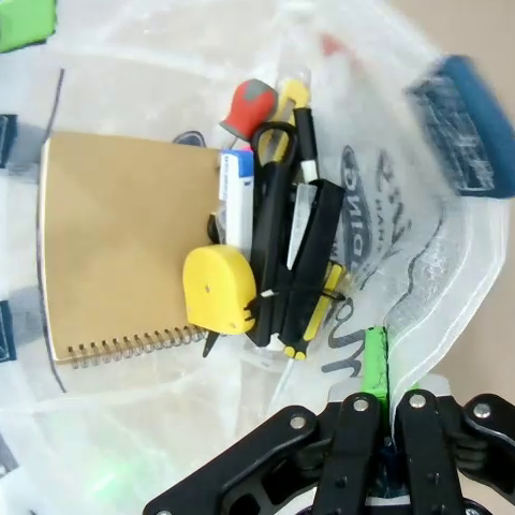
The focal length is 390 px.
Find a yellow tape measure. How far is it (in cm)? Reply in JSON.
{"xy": [220, 291], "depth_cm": 27.2}
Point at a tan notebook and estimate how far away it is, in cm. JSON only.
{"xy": [119, 247], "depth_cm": 25.1}
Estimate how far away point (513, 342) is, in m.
0.230
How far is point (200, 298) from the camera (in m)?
0.286
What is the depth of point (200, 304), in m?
0.287
